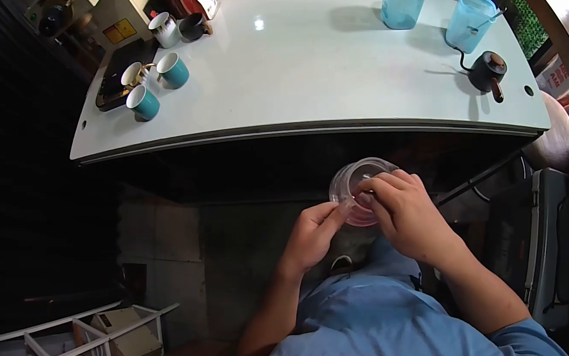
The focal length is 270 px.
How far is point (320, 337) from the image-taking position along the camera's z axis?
265 mm

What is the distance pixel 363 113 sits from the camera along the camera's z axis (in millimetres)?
533

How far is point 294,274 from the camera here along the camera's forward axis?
1.136ft

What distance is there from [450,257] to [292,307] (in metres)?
0.241

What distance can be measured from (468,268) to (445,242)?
51 millimetres

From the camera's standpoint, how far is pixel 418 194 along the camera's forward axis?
0.277 m

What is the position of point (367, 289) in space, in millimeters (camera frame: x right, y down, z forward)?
(126, 176, 374)

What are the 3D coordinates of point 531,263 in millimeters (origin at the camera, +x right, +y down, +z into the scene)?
(683, 235, 469)

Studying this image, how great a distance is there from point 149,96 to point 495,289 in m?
0.821

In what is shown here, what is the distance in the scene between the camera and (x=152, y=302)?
1.379 meters

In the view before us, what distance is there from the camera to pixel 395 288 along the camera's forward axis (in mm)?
357

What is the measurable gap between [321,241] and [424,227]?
131 millimetres

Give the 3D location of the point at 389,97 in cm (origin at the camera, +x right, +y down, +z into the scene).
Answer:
(22.3, -18.1, 52.8)

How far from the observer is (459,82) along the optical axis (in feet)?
1.664

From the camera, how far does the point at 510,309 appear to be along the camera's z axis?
224 millimetres

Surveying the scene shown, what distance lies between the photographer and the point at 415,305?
28.9 centimetres
